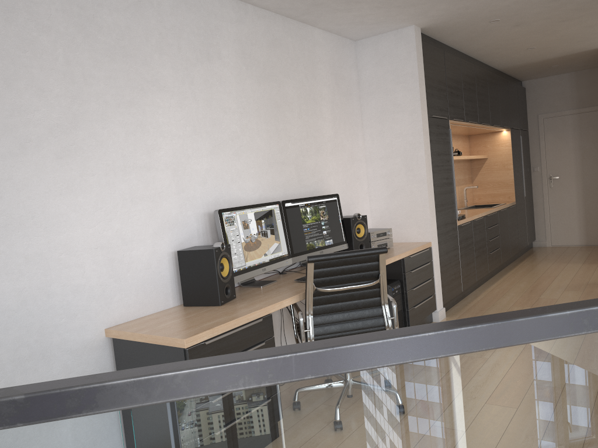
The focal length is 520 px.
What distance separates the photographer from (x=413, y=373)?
0.92 metres

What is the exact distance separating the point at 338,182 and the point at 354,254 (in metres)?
1.83

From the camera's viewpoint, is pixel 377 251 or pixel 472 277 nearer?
pixel 377 251

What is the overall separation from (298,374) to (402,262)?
3493mm

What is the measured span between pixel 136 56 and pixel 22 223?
1.13 metres

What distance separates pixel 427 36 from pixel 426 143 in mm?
1112

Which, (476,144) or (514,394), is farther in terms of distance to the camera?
(476,144)

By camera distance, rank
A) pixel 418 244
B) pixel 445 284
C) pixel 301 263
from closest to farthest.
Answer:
1. pixel 301 263
2. pixel 418 244
3. pixel 445 284

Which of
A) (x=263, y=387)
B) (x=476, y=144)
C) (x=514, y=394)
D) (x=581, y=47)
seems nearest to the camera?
(x=263, y=387)

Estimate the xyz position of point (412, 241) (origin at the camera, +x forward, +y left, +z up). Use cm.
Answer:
(485, -106, -16)

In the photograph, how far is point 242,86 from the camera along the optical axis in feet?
11.8

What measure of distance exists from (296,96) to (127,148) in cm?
171

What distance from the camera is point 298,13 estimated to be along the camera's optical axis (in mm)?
3983

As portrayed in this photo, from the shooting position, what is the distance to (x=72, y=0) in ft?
8.43

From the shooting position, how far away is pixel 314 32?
4.37m

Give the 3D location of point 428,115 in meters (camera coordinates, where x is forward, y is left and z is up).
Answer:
(4.81, -1.21, 1.01)

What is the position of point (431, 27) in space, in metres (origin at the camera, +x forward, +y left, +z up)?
(4.73, -1.21, 1.80)

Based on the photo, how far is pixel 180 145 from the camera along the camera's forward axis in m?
3.11

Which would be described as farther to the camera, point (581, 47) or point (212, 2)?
point (581, 47)

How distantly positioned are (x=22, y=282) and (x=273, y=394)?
6.12ft

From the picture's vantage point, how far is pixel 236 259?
3199 mm

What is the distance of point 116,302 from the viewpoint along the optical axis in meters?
2.71

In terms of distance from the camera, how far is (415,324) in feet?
14.4
